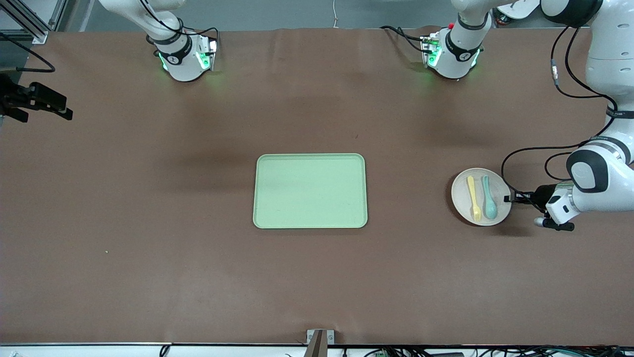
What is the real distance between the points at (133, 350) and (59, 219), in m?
0.516
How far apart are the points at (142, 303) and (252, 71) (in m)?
0.918
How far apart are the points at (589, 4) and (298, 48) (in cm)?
94.9
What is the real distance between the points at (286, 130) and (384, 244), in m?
0.541
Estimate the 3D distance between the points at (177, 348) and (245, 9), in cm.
242.9
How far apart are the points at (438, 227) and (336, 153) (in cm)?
42.7
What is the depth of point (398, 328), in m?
0.972
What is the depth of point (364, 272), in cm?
103.2
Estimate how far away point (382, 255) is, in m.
1.052
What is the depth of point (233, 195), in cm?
113.6
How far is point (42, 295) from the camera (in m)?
1.020
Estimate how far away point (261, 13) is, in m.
2.554
